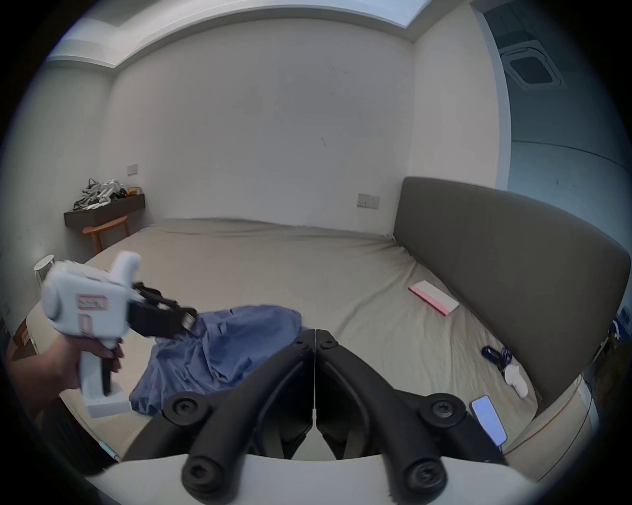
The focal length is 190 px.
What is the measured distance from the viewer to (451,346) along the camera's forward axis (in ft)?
1.449

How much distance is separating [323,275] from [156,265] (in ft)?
2.571

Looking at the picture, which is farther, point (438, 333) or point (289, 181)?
point (289, 181)

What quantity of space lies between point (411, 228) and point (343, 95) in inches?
42.68

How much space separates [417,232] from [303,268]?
77.4 centimetres

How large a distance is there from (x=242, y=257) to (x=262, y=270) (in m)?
0.164

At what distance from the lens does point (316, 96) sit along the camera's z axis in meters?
1.036

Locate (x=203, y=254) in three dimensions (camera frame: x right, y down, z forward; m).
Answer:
(-0.557, 0.007, 0.822)

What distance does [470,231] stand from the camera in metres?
0.634

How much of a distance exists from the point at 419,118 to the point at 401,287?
4.150ft

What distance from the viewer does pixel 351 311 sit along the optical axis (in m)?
0.591

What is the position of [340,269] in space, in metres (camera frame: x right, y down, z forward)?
(0.114, 0.075, 0.857)

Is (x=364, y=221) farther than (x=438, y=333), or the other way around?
(x=364, y=221)

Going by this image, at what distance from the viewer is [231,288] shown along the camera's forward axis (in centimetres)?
61.8

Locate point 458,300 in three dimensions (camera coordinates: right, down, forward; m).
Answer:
(0.645, 0.218, 0.673)

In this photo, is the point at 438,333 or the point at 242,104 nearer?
the point at 438,333

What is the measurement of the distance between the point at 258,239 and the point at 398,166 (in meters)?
1.159

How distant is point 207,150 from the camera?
114.2 centimetres

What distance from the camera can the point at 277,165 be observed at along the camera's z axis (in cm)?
123.7

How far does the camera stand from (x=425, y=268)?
3.130 feet

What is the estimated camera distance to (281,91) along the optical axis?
3.300 feet
